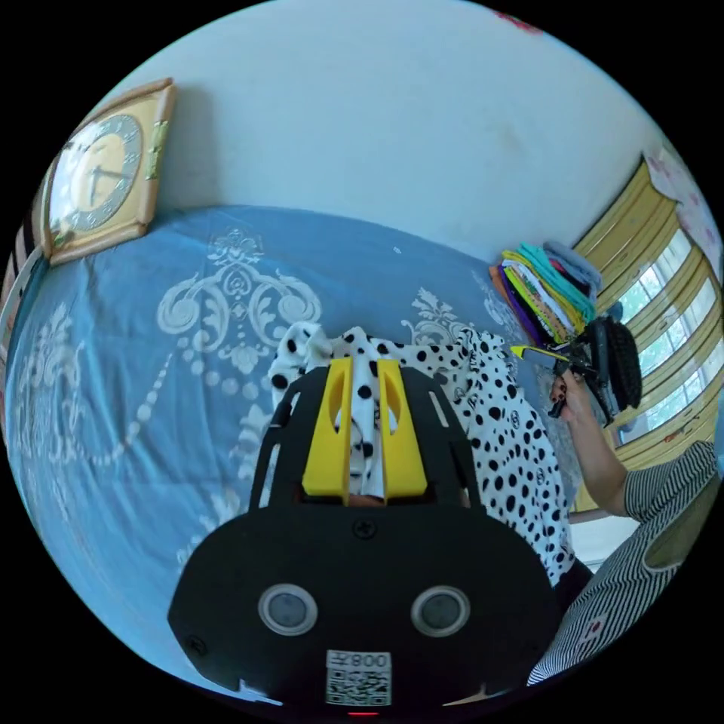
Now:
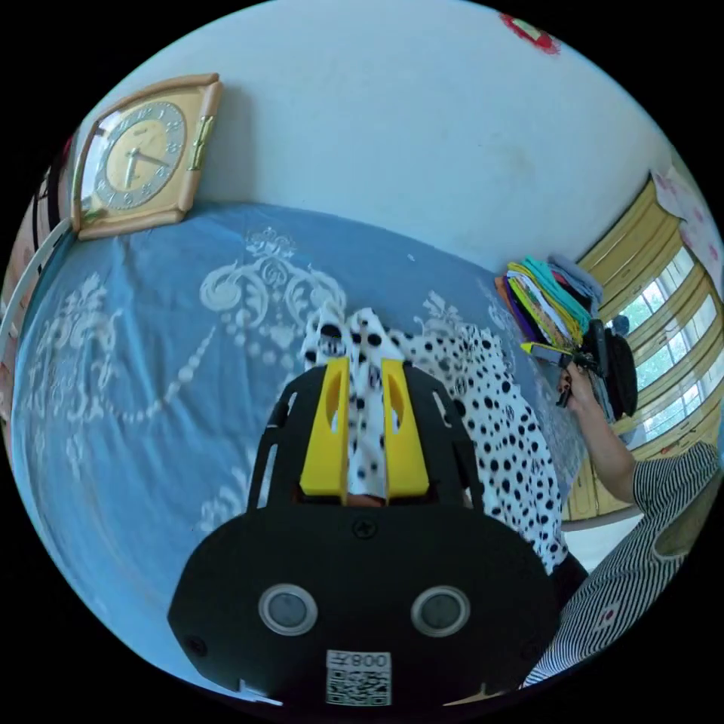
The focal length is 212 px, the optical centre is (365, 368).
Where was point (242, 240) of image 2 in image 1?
[204, 249]
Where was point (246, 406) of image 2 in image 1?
[207, 446]
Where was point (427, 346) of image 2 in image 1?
[420, 356]
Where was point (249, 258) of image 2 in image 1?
[210, 268]
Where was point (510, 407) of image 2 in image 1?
[516, 413]
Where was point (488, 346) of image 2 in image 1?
[487, 349]
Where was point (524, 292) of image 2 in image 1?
[522, 283]
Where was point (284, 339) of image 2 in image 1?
[247, 363]
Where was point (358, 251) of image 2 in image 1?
[336, 248]
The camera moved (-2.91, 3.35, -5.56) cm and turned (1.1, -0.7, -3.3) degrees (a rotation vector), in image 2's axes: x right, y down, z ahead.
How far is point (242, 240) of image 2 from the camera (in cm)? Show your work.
In image 1: (204, 249)
Lens distortion: too large to triangulate
Estimated depth ≈ 37.5 cm
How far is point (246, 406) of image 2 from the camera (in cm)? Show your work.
In image 1: (207, 446)
Lens distortion: too large to triangulate
Estimated depth ≈ 25.1 cm
